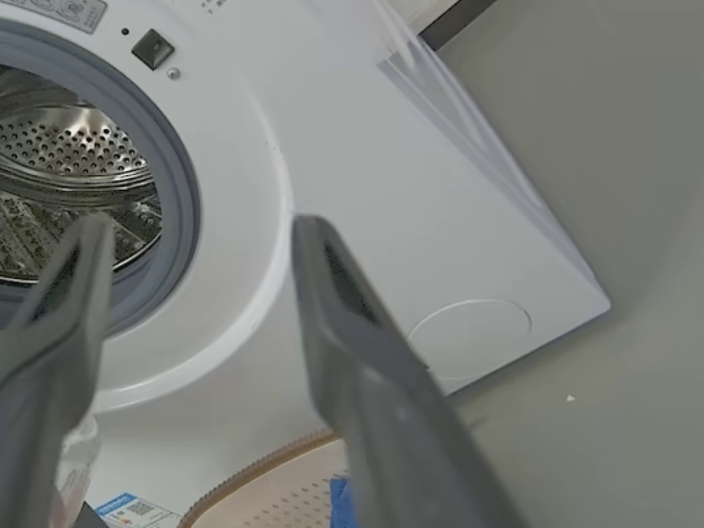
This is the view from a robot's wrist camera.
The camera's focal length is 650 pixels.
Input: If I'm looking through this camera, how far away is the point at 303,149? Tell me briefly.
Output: 0.465 meters, roughly.
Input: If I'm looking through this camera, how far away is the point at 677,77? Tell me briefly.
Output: 0.770 meters, roughly.
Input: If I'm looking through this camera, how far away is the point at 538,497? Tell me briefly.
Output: 0.630 meters, roughly.
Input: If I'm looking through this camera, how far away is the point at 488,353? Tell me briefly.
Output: 0.660 meters, roughly.
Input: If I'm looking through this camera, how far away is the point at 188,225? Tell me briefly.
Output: 0.517 meters, roughly.
